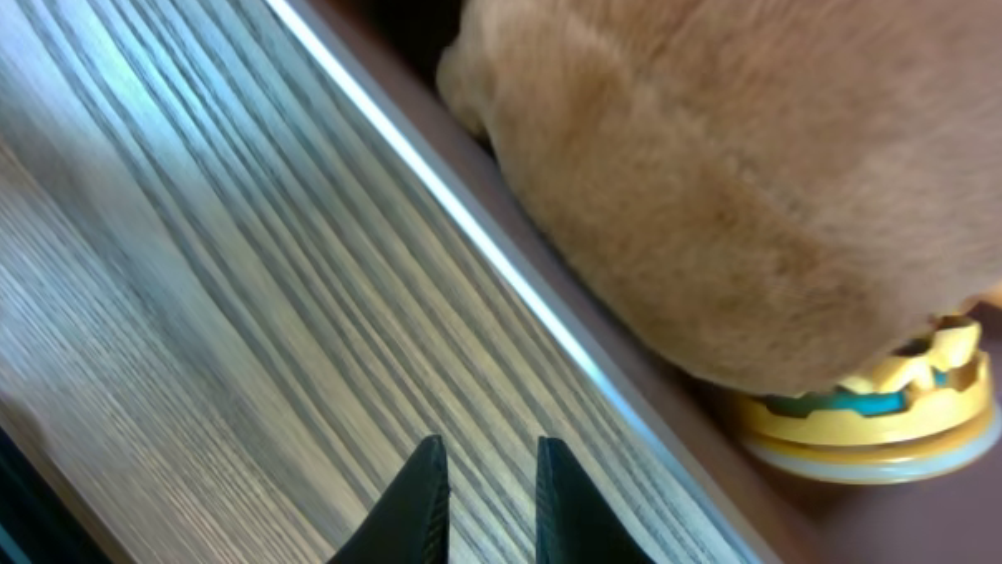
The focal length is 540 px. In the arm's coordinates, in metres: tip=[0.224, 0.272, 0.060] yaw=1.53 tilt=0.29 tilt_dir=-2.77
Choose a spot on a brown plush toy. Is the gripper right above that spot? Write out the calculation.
Brown plush toy: at (753, 123)
Spot straight below the gripper: (524, 341)
Error right in the picture ≈ 0.033 m
Error up in the picture ≈ 0.055 m
Picture right, in the arm's axes = (cos(yaw), sin(yaw)) = (cos(1.53), sin(1.53)) = (0.041, 0.999)
Picture up, in the arm's axes = (-sin(yaw), cos(yaw)) = (-0.999, 0.041)
Move = error right × picture right + error up × picture up = 0.033 × (0.041, 0.999) + 0.055 × (-0.999, 0.041) = (-0.054, 0.035) m
Target = tip + move = (0.224, 0.272) + (-0.054, 0.035) = (0.170, 0.307) m
Length of the move = √((-0.054)² + 0.035²) = 0.064 m
Lined up (within 0.02 m)? 0.064 ≥ 0.02, so no
